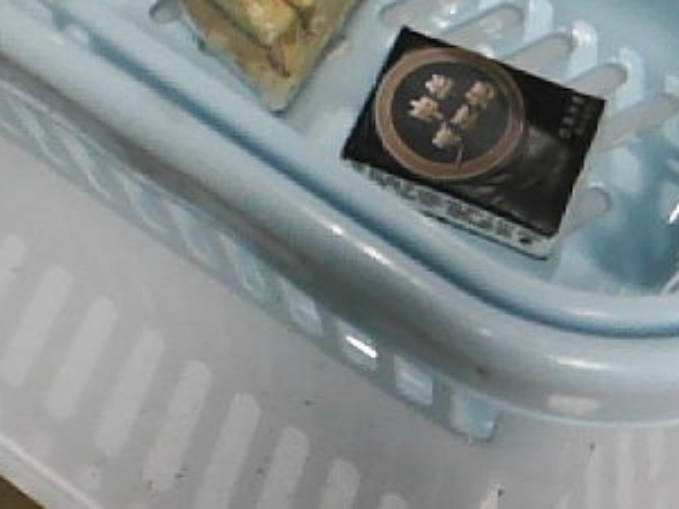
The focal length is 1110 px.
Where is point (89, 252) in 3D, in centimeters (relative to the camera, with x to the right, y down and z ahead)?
(-8.3, 0.0, 38.2)

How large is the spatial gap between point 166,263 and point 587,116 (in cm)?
14.8

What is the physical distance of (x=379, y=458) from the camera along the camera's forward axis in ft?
1.151

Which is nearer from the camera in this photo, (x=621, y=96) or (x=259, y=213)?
(x=259, y=213)

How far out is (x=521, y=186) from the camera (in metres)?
0.351

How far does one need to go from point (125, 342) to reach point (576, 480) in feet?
0.499

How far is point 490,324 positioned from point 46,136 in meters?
0.220

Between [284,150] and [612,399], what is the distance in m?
0.067

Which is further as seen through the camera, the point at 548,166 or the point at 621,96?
the point at 621,96

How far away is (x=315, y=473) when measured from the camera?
35.0cm

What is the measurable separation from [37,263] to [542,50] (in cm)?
19.0

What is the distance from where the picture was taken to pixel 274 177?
0.184 meters

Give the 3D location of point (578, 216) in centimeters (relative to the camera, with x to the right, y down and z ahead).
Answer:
(8.1, -1.3, 37.4)

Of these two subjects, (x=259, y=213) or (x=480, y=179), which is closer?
(x=259, y=213)

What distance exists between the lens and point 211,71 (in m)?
0.399

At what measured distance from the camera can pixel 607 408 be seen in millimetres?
172

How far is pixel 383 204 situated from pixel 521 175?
17.9 cm

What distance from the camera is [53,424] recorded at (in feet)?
1.178

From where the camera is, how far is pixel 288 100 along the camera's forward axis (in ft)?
1.261

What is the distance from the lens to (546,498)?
0.344m

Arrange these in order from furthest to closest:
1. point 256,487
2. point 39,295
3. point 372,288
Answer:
point 39,295, point 256,487, point 372,288

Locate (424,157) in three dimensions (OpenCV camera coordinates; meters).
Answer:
(0.027, -0.031, 0.355)

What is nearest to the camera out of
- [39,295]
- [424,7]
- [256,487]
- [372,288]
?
[372,288]
